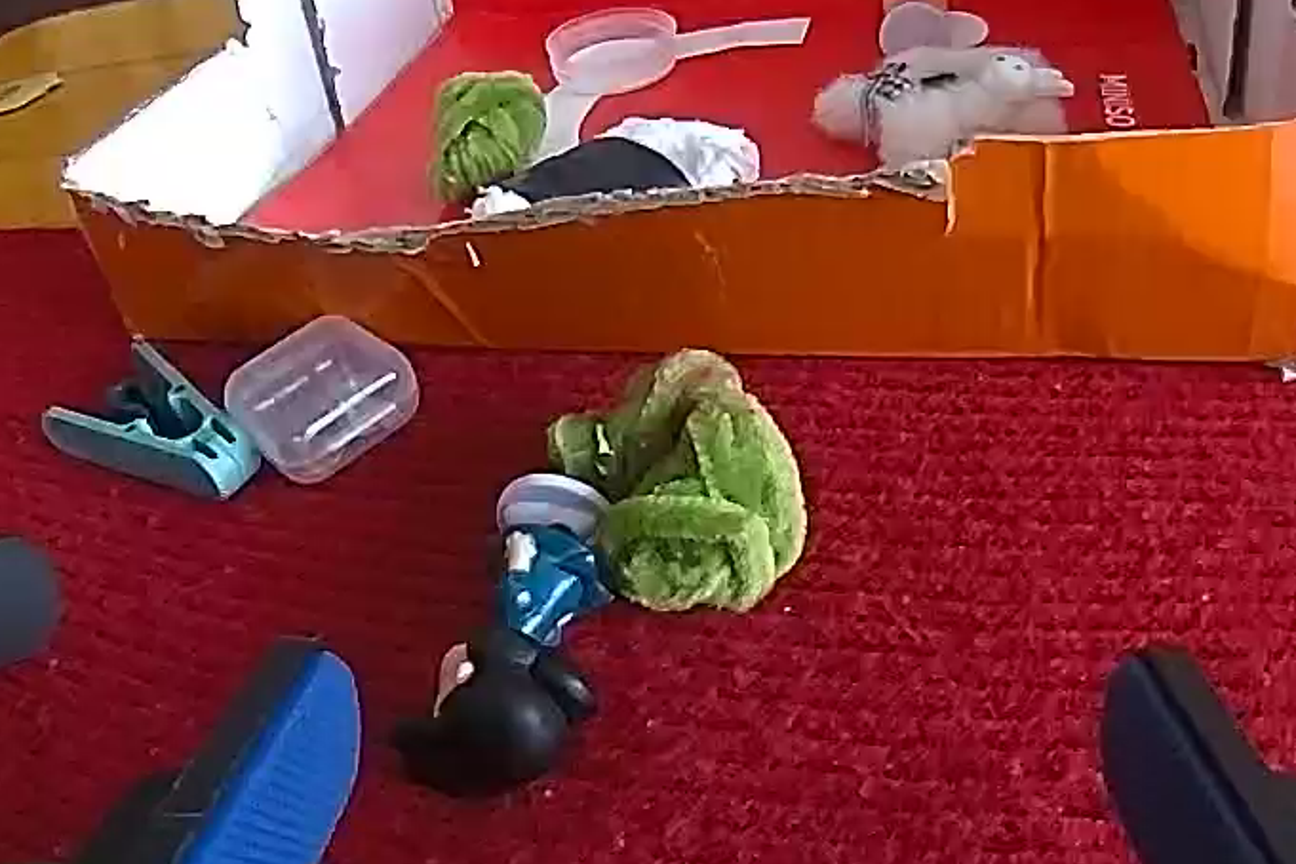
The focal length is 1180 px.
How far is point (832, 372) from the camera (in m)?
0.226
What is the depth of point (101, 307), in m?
0.292
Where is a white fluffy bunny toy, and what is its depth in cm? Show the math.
Pixel: (925, 99)
Edges: (818, 128), (1063, 74)
Apparent span = sqrt((1063 - 818)^2 + (128 - 74)^2) = 251 px
Physical span ≈ 6.4 cm
Depth = focal length * physical span / apparent span = 1180 * 6.4 / 251 = 30.1 cm
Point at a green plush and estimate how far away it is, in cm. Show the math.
Pixel: (693, 461)
Edges: (636, 377), (744, 610)
Apparent span = sqrt((744 - 636)^2 + (610 - 377)^2) = 257 px
Physical span ≈ 4.0 cm
Depth = focal length * physical span / apparent span = 1180 * 4.0 / 257 = 18.4 cm
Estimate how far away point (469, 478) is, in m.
0.216
